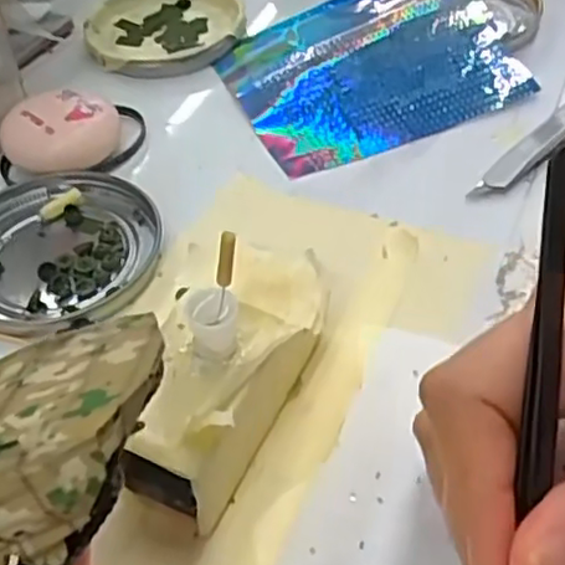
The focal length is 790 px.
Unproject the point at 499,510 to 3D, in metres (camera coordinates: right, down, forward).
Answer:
(0.045, 0.047, 0.166)

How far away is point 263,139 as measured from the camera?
1.135 feet

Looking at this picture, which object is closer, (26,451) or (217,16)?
(26,451)

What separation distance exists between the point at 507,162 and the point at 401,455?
13.7cm

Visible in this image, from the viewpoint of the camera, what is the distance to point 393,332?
0.881 feet

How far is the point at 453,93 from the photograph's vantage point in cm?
35.2

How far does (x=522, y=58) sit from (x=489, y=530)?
0.874ft

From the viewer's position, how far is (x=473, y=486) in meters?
0.168

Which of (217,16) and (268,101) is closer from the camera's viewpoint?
(268,101)

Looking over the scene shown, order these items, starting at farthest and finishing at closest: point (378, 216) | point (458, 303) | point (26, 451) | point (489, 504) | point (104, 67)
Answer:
point (104, 67) → point (378, 216) → point (458, 303) → point (489, 504) → point (26, 451)

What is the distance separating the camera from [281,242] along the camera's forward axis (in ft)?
0.976

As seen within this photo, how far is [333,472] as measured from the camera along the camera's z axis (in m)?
0.233

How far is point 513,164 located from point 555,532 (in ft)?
0.606

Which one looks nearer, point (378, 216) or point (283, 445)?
point (283, 445)

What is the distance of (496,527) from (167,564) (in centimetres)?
9.3

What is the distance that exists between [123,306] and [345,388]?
0.085 meters

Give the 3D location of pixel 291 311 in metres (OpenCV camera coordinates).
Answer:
(0.003, 0.008, 0.232)

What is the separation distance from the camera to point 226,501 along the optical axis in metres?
0.228

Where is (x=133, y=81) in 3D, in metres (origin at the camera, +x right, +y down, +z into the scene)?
(-0.072, -0.097, 0.378)

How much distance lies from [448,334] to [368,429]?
0.048 m

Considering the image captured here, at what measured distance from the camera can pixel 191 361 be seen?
22.1 cm

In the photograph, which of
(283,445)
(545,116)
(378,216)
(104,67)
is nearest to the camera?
(283,445)

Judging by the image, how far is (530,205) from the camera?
309mm
